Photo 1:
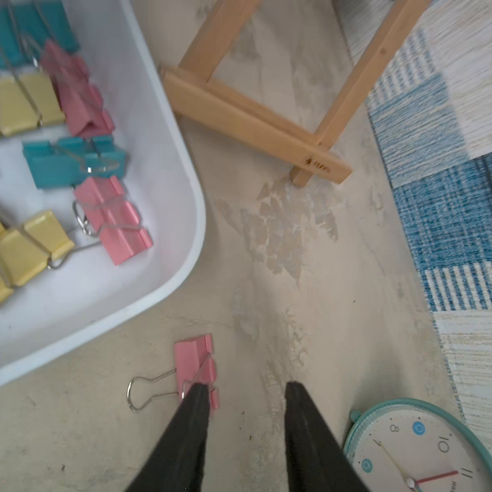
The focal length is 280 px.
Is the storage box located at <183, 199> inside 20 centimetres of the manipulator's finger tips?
yes
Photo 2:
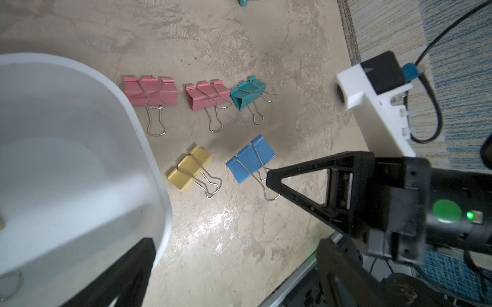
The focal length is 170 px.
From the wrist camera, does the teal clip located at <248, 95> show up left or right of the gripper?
I'd say right.
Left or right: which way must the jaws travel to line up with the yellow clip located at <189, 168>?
I'd say left.
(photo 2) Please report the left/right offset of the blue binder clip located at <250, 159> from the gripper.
1.5 centimetres to the right or so.
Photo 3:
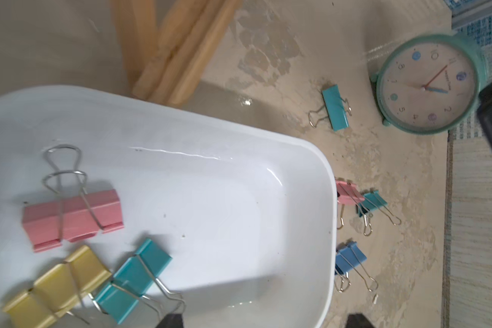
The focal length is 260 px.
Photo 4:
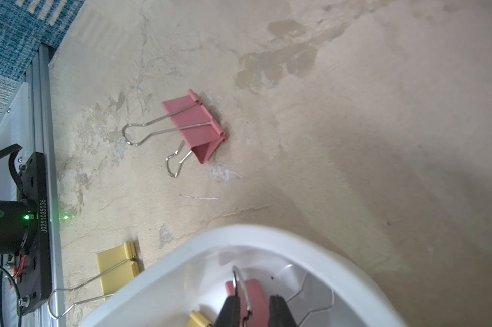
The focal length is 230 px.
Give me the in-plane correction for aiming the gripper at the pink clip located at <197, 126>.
Correction is 4.0 centimetres to the left and 5.0 centimetres up.
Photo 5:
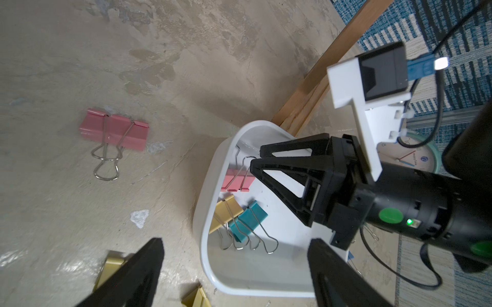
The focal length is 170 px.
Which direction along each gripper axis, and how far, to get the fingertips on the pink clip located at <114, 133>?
About 11.2 centimetres to the left, 3.0 centimetres up and 8.4 centimetres forward.
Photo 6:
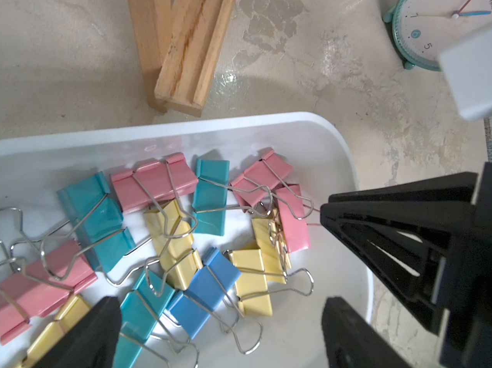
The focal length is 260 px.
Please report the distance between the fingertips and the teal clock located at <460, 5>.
Around 38.2 centimetres to the teal clock located at <460, 5>.
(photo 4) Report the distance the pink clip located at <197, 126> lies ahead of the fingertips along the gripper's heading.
About 9.5 centimetres along the axis.
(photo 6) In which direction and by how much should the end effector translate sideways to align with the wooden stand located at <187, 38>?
That's 2.1 centimetres to the left.
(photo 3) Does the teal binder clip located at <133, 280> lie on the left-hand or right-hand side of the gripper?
Left.
